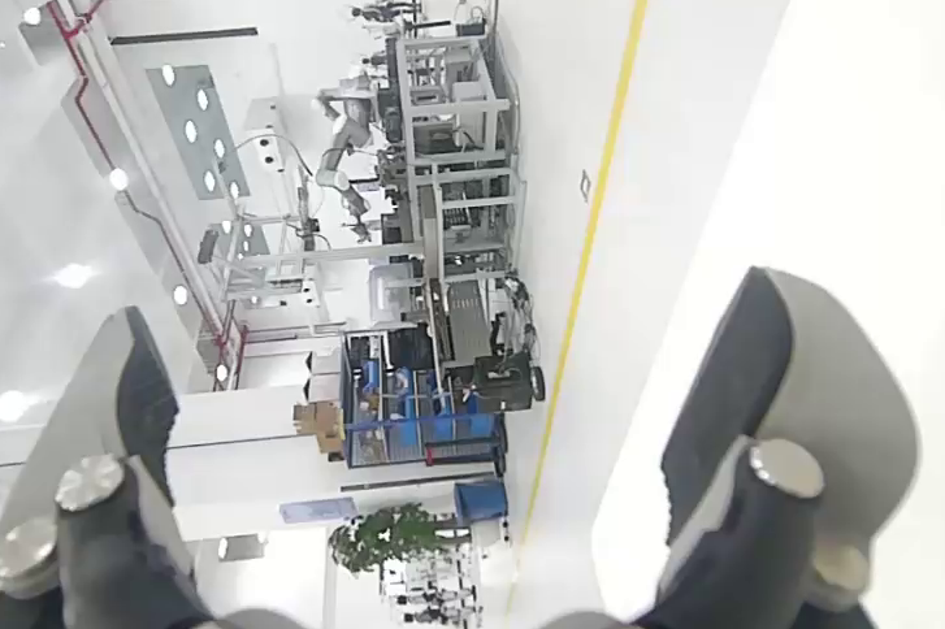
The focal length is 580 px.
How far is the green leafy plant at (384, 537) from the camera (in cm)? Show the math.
Physical size ≈ 117.4 cm
Edge pixels: (332, 554), (438, 520)
Size in pixels = √((438 - 332)² + (554 - 520)²) = 111 px
Distance = focal length · physical size / size in pixels = 580 · 117.4 / 111 = 613.4 cm
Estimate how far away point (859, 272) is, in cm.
29.2
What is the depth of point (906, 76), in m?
0.26
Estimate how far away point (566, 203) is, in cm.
330.7
